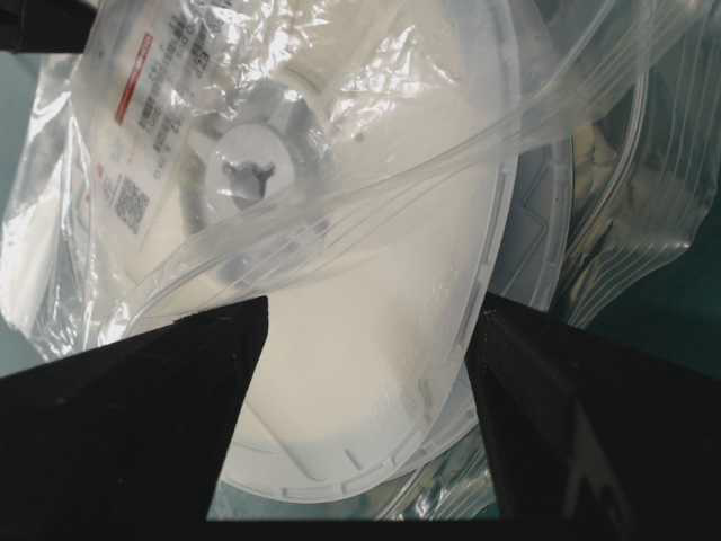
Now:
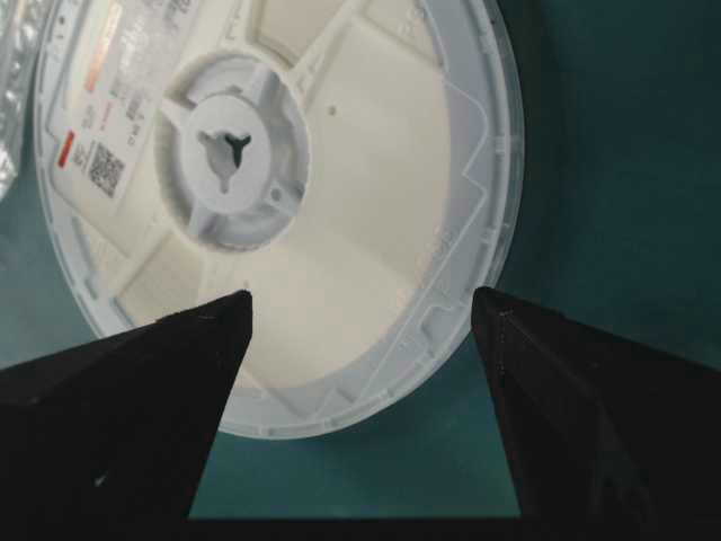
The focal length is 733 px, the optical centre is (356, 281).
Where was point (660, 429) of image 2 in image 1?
on the gripper
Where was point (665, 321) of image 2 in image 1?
out of view
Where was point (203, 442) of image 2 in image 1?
on the gripper
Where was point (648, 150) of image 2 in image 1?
out of view
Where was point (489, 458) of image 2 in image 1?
out of view
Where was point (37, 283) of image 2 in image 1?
out of view
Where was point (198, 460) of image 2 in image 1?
on the gripper
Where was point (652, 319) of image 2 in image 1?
out of view
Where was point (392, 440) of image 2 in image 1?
out of view
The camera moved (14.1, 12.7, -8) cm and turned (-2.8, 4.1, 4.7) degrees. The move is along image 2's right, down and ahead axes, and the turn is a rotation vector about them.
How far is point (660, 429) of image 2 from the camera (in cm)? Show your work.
Same point in image 1: it moves with the camera, so can't triangulate
Estimated depth: about 8.0 cm
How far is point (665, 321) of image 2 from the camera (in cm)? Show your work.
Same point in image 1: out of view, so can't triangulate
Estimated depth: about 17.4 cm
